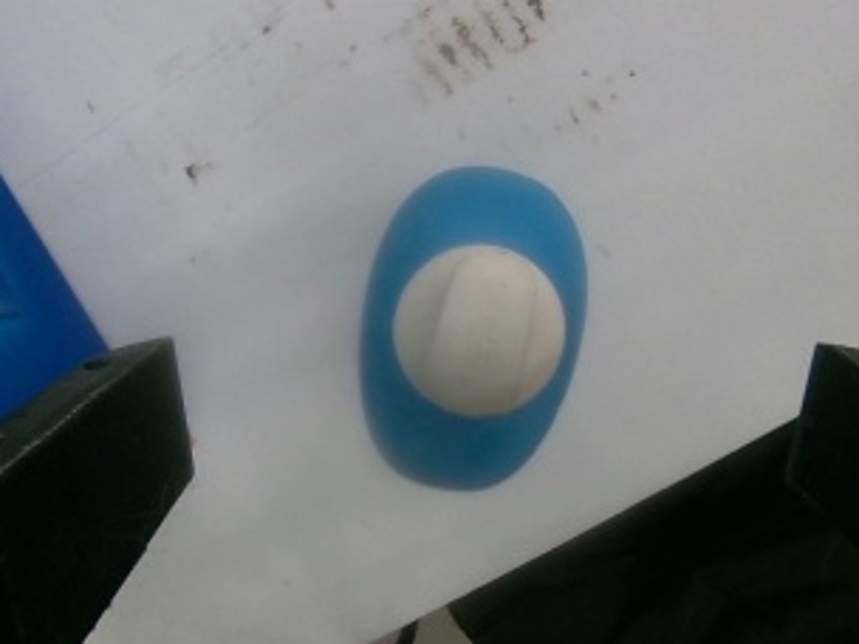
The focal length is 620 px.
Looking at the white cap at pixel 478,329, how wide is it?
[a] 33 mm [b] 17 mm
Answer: a
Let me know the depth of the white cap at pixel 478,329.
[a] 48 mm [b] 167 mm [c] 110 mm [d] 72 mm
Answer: c
